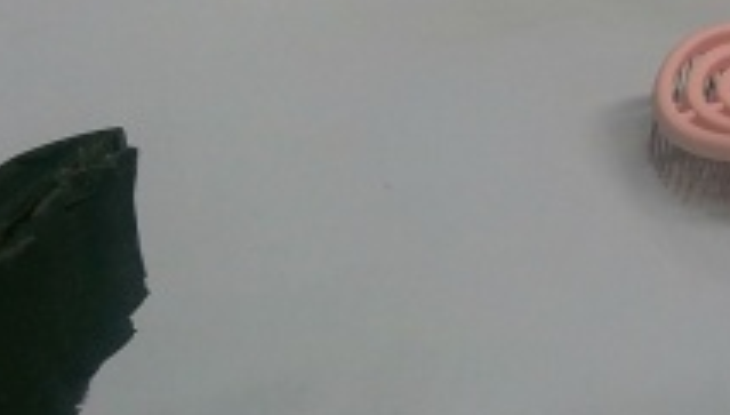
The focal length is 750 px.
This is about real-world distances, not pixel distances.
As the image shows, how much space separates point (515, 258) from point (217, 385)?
0.090 meters

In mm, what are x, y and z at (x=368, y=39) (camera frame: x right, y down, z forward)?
(2, -72, 315)

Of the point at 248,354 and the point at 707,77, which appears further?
the point at 707,77

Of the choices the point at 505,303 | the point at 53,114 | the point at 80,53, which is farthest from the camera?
the point at 80,53

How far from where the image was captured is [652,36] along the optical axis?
1.037ft

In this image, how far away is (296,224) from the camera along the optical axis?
23.3cm

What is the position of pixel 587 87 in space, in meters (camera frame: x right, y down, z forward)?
(0.089, -0.048, 0.287)

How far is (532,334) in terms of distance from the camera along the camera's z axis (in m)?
0.200

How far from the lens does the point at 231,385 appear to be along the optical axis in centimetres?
19.2

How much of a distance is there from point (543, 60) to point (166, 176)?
15.7 cm

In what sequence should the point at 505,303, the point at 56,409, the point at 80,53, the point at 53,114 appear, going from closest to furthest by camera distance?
the point at 56,409 < the point at 505,303 < the point at 53,114 < the point at 80,53

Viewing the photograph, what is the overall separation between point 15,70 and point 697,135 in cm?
25.2

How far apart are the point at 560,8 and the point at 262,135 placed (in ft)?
0.527

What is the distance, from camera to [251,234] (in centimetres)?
23.0

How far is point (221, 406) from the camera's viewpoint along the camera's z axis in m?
0.188

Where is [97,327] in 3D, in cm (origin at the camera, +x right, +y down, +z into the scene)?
(-2.8, 1.2, 8.3)

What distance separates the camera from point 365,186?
0.806ft

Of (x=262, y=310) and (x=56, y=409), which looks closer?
(x=56, y=409)

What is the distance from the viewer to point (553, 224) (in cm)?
23.0

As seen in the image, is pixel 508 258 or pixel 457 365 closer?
pixel 457 365

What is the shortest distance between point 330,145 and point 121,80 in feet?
0.300

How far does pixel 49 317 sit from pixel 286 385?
12.2 centimetres

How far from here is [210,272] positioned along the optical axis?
8.65 inches
